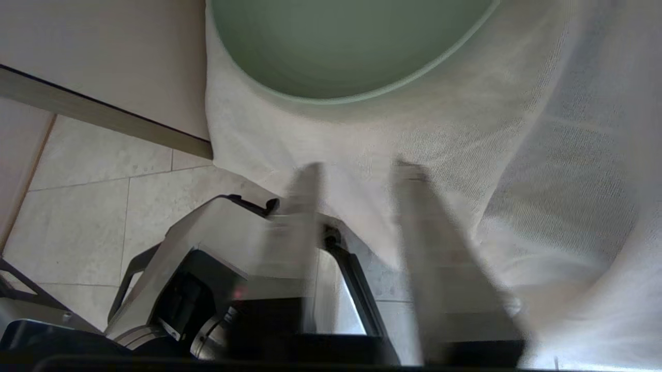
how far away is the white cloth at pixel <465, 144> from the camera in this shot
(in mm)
approximately 175 millimetres
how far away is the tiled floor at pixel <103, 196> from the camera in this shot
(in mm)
approximately 1116 millimetres
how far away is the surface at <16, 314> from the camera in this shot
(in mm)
approximately 380 millimetres
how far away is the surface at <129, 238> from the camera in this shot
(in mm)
approximately 1015 millimetres
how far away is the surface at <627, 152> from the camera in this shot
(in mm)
approximately 146 millimetres
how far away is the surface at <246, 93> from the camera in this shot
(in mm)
approximately 229 millimetres
